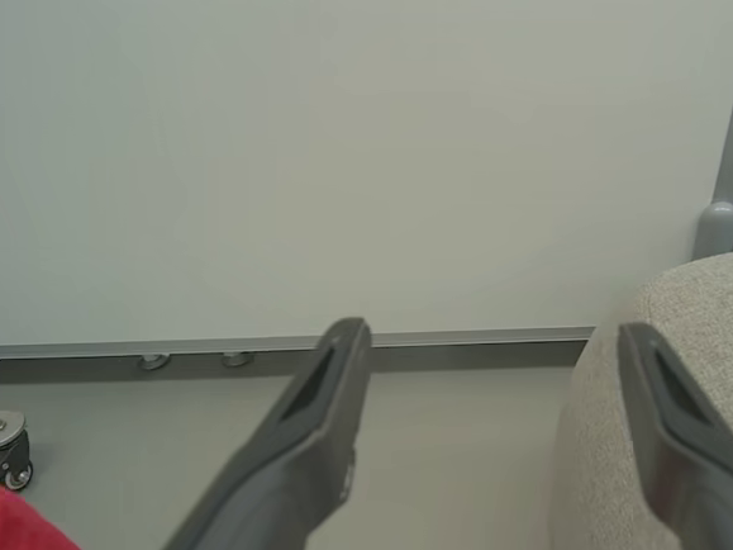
Distance (the spot at pixel (114, 425), the spot at pixel (360, 24)) (inches) = 21
the spot at pixel (360, 24) observed depth (inches) = 21
d(the spot at pixel (608, 477), the spot at pixel (308, 14)) (inches) = 17
dist the spot at pixel (413, 342) to the spot at pixel (265, 251) (inches) = 8
front-most of the spot at pixel (308, 14), the spot at pixel (413, 342) = spot at pixel (308, 14)
viewer distance to the spot at pixel (114, 425) (inches) = 30
